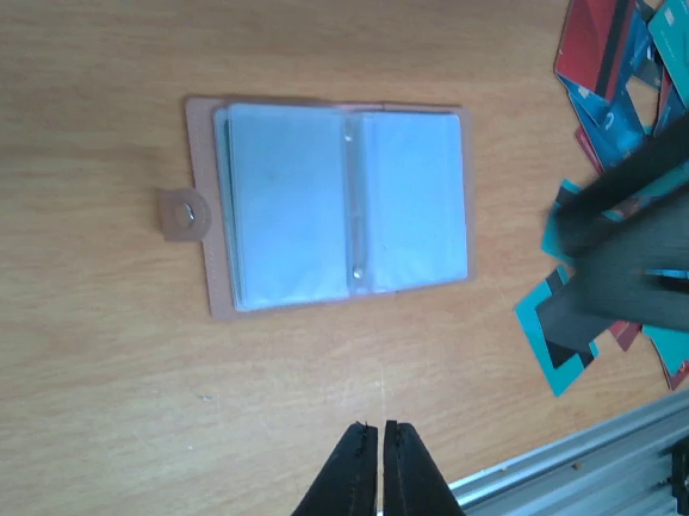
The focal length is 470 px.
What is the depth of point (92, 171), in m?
0.198
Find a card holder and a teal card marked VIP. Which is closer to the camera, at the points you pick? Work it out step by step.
Card holder: pixel (316, 201), depth: about 23.6 cm
Teal card marked VIP: pixel (674, 29), depth: about 35.7 cm
Depths: 23.6 < 35.7
Closer: card holder
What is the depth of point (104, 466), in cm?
21.2
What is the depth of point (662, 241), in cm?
9.2
